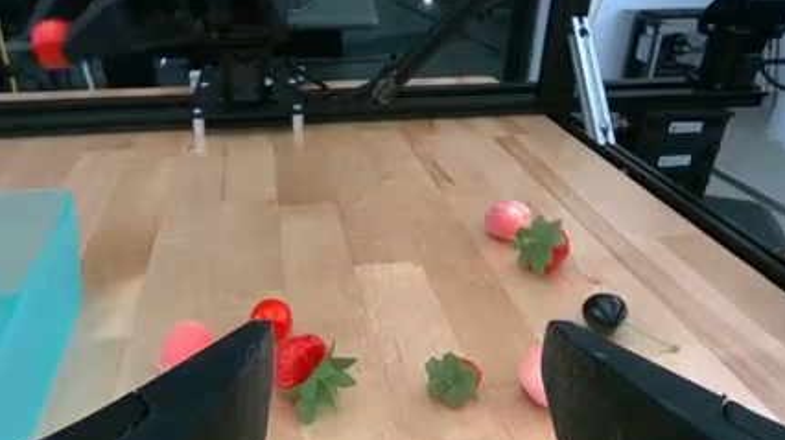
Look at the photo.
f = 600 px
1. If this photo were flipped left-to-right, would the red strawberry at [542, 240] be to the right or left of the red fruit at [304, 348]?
Left.
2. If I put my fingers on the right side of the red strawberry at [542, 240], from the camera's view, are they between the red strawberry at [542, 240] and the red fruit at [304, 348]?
No.
